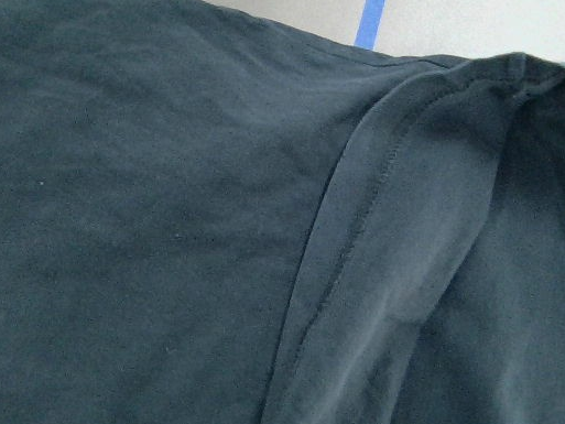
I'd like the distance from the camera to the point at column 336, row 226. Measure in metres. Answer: 0.223
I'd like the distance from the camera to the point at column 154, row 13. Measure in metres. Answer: 0.260
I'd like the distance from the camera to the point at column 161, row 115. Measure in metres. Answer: 0.243
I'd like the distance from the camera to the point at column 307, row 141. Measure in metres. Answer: 0.243
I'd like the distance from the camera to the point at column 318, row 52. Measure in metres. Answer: 0.260
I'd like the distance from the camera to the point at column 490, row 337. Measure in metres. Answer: 0.214
